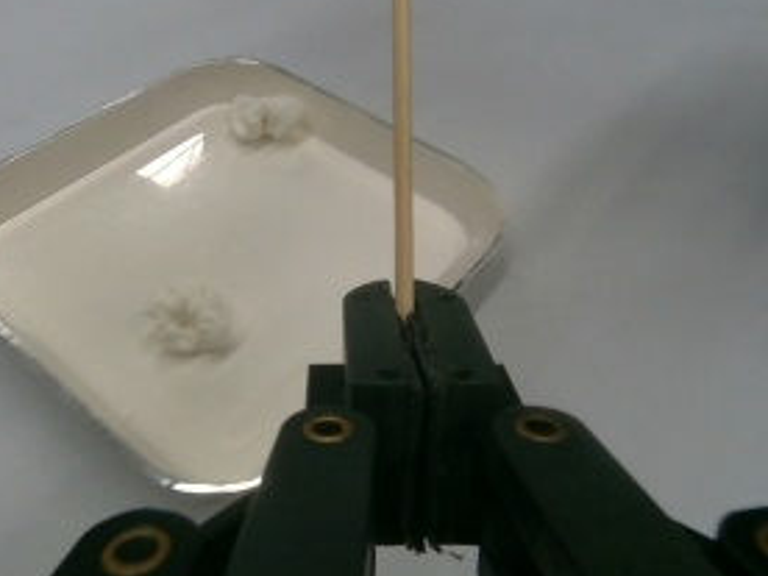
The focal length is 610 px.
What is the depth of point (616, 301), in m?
0.209
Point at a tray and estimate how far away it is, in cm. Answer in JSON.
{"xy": [146, 207], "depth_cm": 22.2}
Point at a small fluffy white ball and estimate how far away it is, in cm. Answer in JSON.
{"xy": [187, 313], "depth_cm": 17.8}
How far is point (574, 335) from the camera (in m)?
0.199
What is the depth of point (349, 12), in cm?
32.8
